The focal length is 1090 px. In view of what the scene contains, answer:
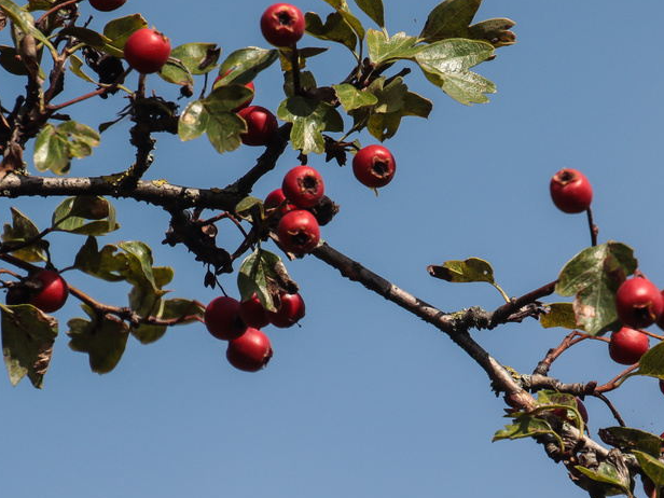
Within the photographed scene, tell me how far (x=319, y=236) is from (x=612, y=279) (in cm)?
88

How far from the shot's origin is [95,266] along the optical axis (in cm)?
345

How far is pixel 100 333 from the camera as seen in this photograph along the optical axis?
140 inches

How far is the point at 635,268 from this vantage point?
3128 millimetres

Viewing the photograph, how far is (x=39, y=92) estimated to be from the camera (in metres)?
3.41

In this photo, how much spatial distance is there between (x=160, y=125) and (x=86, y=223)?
0.41m

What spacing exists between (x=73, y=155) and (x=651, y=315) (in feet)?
5.86

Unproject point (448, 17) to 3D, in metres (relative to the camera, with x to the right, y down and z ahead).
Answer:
(0.39, -0.76, 3.58)

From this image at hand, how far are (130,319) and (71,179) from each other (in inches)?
19.8

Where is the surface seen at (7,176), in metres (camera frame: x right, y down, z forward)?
(-0.94, -0.21, 3.23)

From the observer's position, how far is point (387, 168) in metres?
3.51

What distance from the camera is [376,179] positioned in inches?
138

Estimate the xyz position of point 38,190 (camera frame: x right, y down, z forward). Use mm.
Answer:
(-851, -171, 3215)

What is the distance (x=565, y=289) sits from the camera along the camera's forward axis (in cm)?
312

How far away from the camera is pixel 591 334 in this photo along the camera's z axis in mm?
3112

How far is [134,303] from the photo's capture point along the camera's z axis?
3.43 meters

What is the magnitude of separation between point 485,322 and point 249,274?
0.76 m

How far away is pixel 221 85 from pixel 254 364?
0.99m
